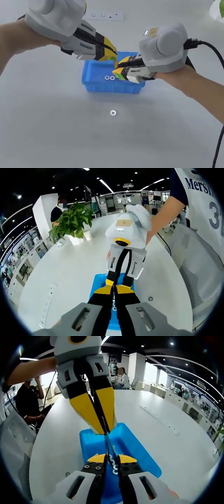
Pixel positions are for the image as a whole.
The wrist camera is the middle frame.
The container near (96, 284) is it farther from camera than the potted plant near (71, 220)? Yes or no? no
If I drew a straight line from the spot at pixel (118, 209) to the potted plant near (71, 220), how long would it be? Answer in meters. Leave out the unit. 5.835
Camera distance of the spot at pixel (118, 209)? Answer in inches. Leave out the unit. 204.6
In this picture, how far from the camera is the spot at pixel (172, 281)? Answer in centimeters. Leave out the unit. 19.1
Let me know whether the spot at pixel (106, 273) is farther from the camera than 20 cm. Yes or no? yes
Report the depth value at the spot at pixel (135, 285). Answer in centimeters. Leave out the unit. 22.7
